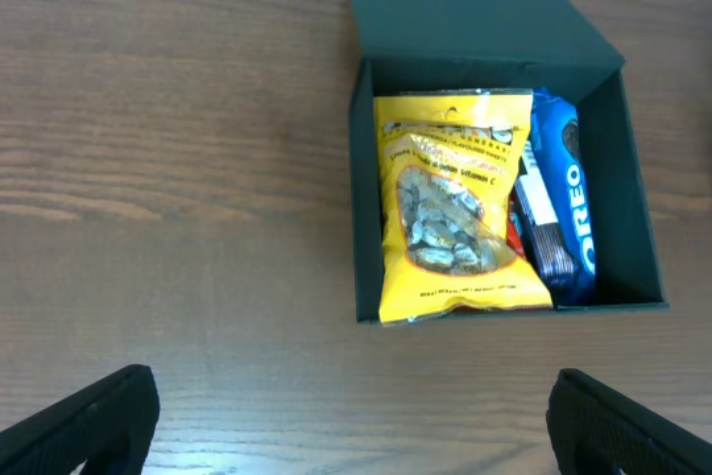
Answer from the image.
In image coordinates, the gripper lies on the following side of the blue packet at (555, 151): left.
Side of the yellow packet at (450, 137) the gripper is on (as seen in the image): left
